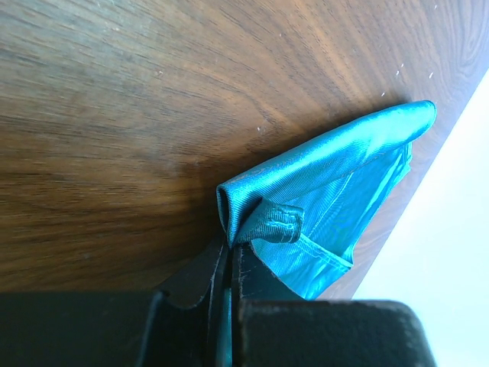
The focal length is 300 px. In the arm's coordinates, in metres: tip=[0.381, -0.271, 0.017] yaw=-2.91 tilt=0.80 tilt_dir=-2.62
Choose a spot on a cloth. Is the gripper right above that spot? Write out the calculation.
Cloth: pixel (262, 210)
Where the gripper would land: (224, 228)
Offset right in the picture: about 0.003 m
Offset up in the picture: about 0.023 m
Picture right, in the arm's axes = (cos(yaw), sin(yaw)) = (cos(-2.91), sin(-2.91)) = (-0.973, -0.230)
Picture up, in the arm's axes = (-sin(yaw), cos(yaw)) = (0.230, -0.973)
Move = offset right * picture right + offset up * picture up = 0.003 * (-0.973, -0.230) + 0.023 * (0.230, -0.973) = (0.002, -0.023) m
Goal = tip + move = (0.381, -0.271) + (0.002, -0.023) = (0.383, -0.294) m
Distance to move = sqrt(0.002^2 + (-0.023)^2) = 0.023 m
Lined up (within 0.02 m)? 0.023 >= 0.02, so no
